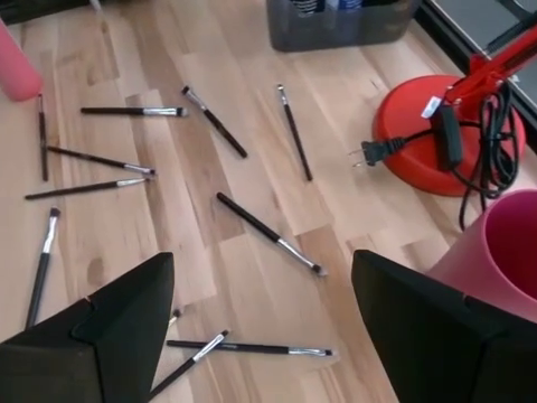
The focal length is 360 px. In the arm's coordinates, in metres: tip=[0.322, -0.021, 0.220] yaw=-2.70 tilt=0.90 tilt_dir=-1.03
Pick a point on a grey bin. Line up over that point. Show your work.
Grey bin: pixel (370, 24)
Spot straight below the gripper: (281, 361)
Error right in the picture: about 0.136 m
Error up in the picture: about 0.379 m
Picture right, in the arm's axes = (cos(yaw), sin(yaw)) = (cos(-2.70), sin(-2.70)) = (-0.904, -0.427)
Picture up, in the arm's axes = (-sin(yaw), cos(yaw)) = (0.427, -0.904)
Move = error right * picture right + error up * picture up = 0.136 * (-0.904, -0.427) + 0.379 * (0.427, -0.904) = (0.039, -0.401) m
Target = tip + move = (0.322, -0.021) + (0.039, -0.401) = (0.361, -0.422) m
Length of the move = sqrt(0.039^2 + (-0.401)^2) = 0.403 m
Lined up before the move (within 0.02 m)? 0.403 >= 0.02, so no
